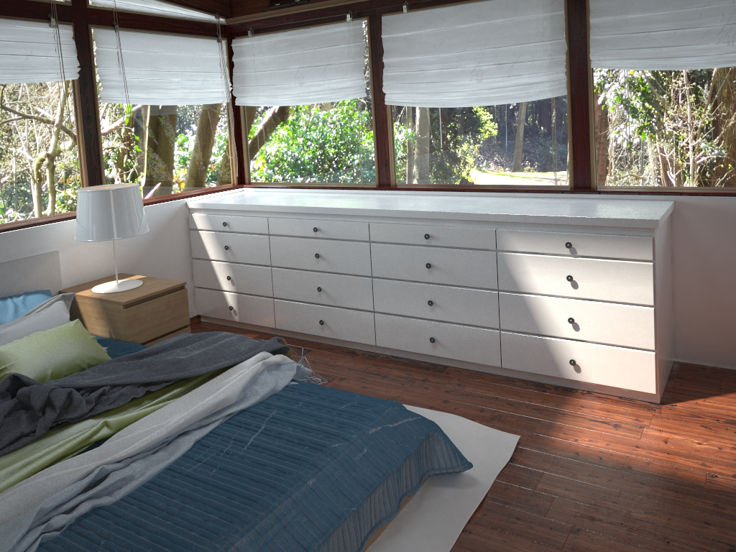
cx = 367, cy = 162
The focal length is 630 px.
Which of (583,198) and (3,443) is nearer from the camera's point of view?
(3,443)

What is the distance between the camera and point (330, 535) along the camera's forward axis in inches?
72.7

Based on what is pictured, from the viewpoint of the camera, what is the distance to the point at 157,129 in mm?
4452

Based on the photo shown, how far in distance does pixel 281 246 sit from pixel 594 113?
208cm

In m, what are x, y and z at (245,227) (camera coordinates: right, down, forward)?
(-0.82, 0.44, 4.20)

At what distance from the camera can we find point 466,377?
11.0 ft

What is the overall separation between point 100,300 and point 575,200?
106 inches

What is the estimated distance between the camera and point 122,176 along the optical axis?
421 centimetres

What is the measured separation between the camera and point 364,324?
12.3 ft

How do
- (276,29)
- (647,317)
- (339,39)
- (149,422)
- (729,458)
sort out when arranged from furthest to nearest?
(276,29)
(339,39)
(647,317)
(729,458)
(149,422)

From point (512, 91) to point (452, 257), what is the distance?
1095 mm

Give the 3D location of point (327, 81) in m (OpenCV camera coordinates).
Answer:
(-0.29, -0.58, 4.49)

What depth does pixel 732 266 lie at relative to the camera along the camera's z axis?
10.6ft

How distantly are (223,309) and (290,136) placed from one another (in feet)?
4.52

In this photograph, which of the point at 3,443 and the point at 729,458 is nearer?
the point at 3,443

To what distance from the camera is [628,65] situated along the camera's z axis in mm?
3418

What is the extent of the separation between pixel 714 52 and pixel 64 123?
3709 mm

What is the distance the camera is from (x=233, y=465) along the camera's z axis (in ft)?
6.79

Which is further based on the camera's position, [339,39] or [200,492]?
[339,39]

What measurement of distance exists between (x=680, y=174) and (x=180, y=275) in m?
3.28

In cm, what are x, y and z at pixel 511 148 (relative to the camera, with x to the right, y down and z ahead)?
(89, -9, 391)

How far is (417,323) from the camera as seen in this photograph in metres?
3.56

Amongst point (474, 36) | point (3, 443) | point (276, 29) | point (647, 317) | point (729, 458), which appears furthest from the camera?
point (276, 29)
